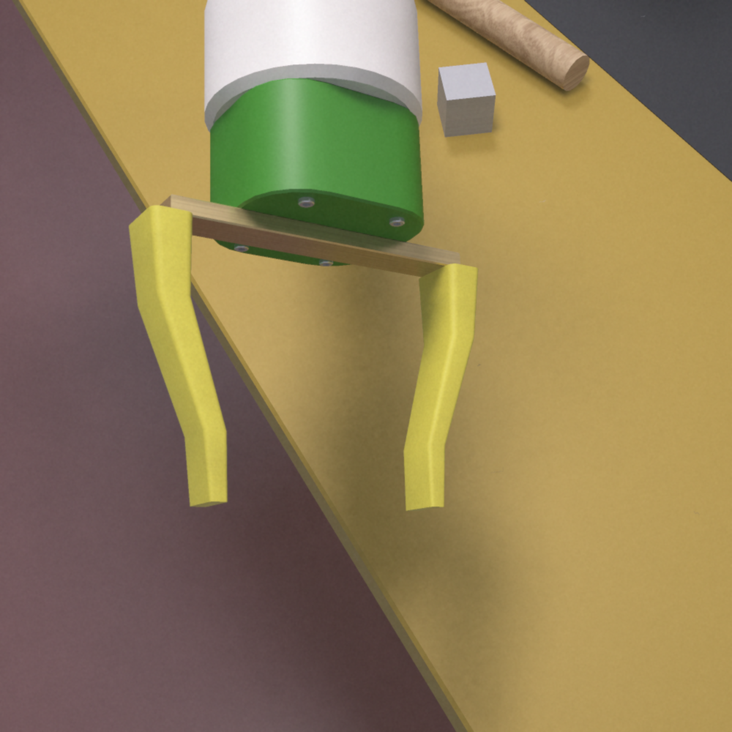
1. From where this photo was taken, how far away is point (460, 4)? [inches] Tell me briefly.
The camera is 25.7 inches from point (460, 4).
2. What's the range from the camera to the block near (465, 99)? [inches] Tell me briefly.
The camera is 23.2 inches from the block near (465, 99).
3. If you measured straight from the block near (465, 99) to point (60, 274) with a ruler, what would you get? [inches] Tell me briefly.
About 47.0 inches apart.
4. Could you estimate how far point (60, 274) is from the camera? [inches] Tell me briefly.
Point (60, 274) sits about 64.4 inches away.
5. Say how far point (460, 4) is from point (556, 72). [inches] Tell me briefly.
About 3.5 inches.
